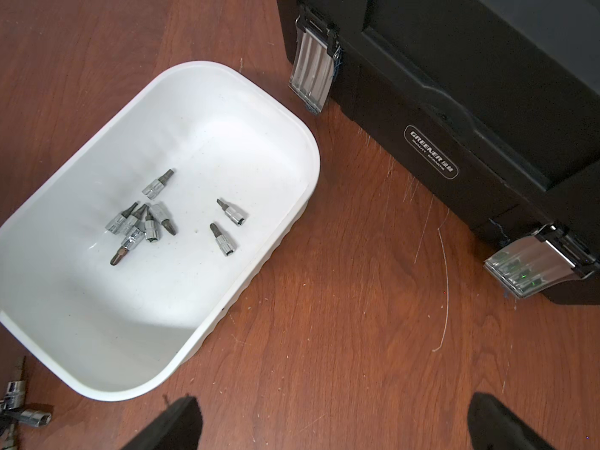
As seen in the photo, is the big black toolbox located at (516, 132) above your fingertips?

Yes

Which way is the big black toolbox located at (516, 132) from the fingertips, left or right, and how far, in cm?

Right 11.2 cm

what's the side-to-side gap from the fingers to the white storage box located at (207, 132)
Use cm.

Left 14.0 cm

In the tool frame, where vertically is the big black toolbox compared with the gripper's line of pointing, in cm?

Up 7.0 cm

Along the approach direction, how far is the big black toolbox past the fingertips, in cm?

About 13.2 cm

